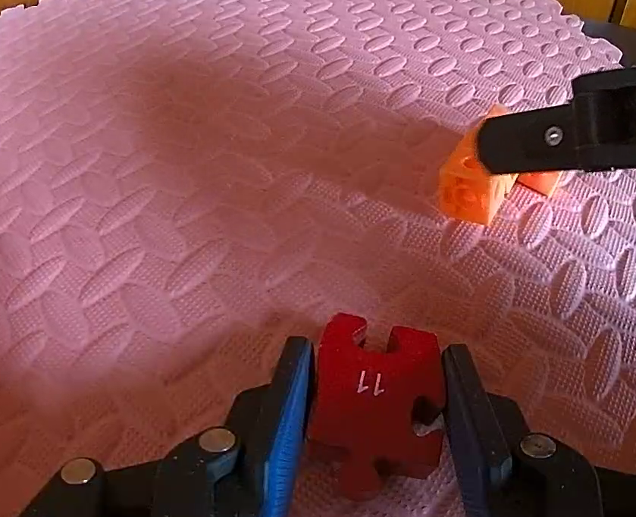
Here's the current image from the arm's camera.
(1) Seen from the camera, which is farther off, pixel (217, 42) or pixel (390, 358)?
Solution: pixel (217, 42)
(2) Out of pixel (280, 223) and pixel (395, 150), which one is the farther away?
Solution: pixel (395, 150)
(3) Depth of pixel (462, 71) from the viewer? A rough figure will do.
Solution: 243 millimeters
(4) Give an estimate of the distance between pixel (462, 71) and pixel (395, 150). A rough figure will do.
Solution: 92 millimeters
